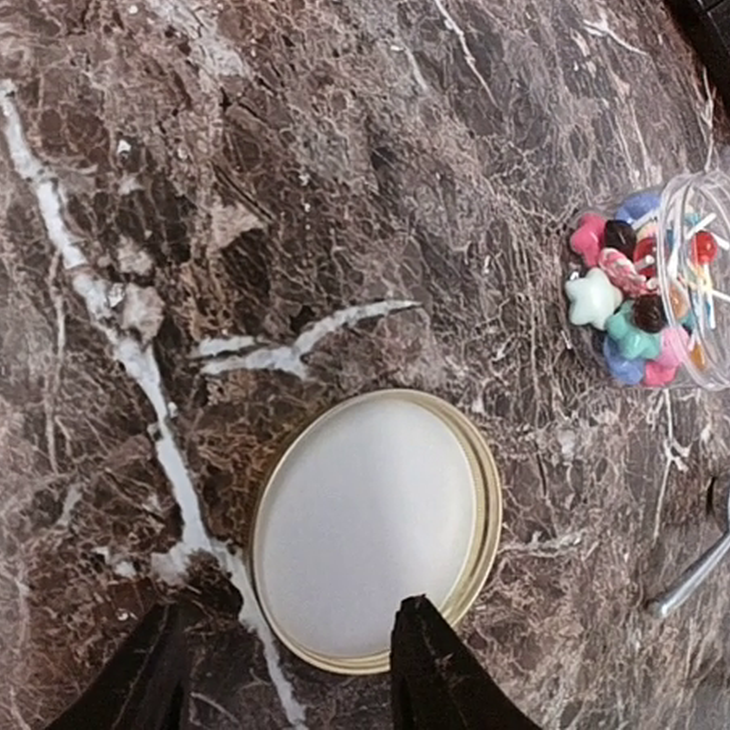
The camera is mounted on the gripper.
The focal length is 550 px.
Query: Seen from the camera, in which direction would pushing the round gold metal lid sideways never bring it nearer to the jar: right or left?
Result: Left
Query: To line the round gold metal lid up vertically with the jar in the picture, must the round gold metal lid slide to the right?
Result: Yes
